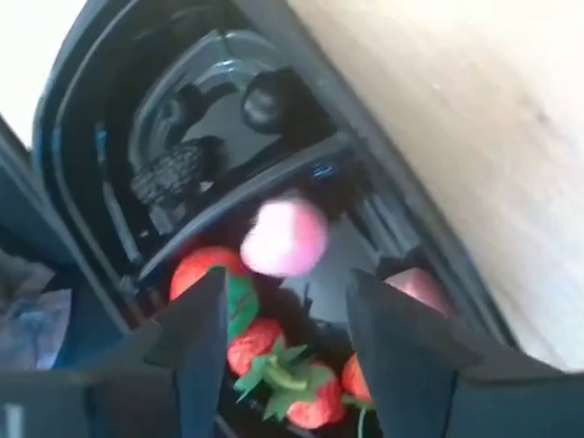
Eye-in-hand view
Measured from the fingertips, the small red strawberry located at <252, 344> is 3.4 inches away.
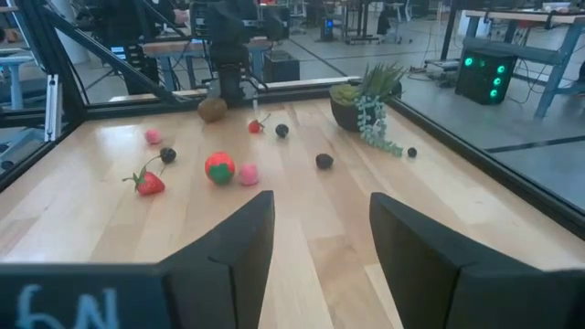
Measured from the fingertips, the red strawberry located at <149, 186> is 14.1 inches away.
